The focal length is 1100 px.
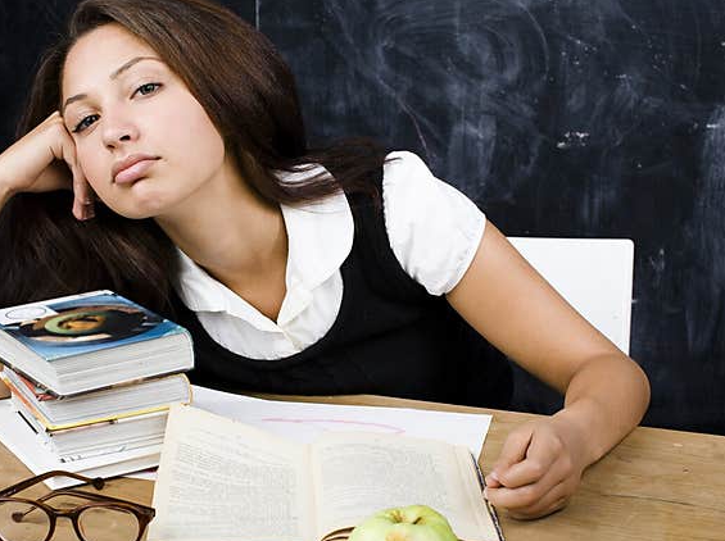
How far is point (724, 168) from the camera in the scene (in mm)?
2263

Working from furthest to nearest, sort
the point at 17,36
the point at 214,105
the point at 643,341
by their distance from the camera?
1. the point at 17,36
2. the point at 643,341
3. the point at 214,105

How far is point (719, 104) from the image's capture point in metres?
2.25

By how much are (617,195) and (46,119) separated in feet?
4.08

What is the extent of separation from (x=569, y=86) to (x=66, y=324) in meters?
1.40

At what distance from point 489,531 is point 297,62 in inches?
67.0

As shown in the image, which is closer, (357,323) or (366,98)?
(357,323)

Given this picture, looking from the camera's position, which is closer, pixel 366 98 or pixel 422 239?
pixel 422 239

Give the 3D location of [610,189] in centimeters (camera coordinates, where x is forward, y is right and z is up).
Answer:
(234, 52, 17)

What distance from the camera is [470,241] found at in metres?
1.52

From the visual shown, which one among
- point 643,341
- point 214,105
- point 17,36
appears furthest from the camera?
point 17,36

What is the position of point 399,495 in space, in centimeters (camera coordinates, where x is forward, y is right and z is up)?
(106, 4, -22)

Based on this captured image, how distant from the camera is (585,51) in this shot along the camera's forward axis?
91.0 inches

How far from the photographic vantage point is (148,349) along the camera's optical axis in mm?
1224

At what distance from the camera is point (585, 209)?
236 centimetres

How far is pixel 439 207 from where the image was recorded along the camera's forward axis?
1556mm

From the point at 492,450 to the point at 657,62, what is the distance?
126 cm

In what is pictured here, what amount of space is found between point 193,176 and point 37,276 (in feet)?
1.15

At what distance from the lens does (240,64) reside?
1468mm

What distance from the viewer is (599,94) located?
2.32 m

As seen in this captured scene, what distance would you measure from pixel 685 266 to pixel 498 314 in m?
0.94

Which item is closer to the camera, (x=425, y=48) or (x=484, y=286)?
(x=484, y=286)

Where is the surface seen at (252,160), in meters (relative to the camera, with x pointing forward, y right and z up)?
(1.52, -0.15, 0.15)
